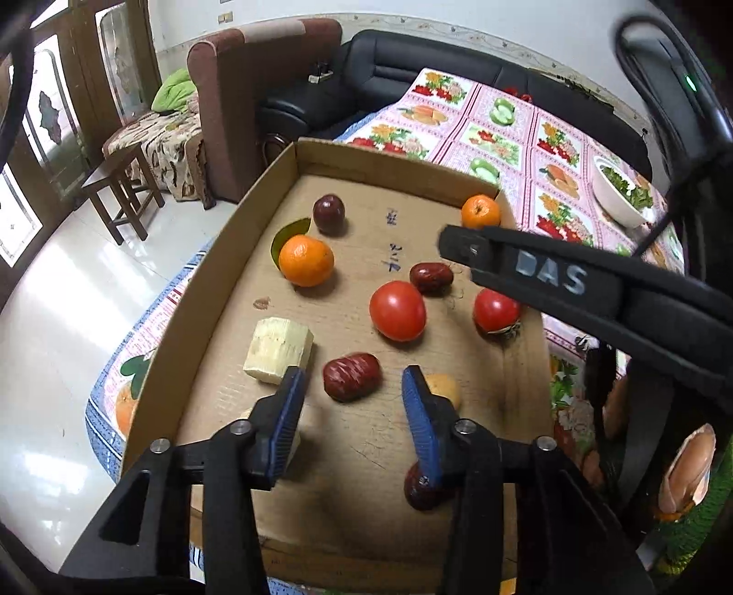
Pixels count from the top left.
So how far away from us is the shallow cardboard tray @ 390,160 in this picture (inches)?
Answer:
9.2 inches
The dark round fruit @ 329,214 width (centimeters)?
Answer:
2.4 centimeters
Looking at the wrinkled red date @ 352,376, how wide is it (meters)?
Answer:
0.031 meters
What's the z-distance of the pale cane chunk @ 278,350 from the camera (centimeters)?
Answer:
13.3 centimeters
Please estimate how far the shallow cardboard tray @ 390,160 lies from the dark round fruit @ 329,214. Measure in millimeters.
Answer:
90 millimeters
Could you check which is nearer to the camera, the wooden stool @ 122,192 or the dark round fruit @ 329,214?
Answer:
the dark round fruit
